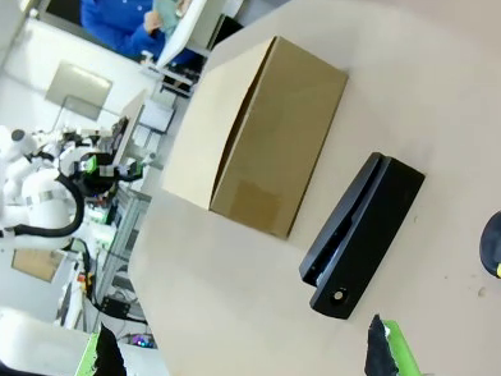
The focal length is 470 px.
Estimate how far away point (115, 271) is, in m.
2.282
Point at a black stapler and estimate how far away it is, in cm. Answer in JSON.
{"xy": [350, 247], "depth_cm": 31.9}
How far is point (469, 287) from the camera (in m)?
0.241
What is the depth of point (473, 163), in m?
0.271
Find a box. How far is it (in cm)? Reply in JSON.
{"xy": [256, 123], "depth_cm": 44.3}
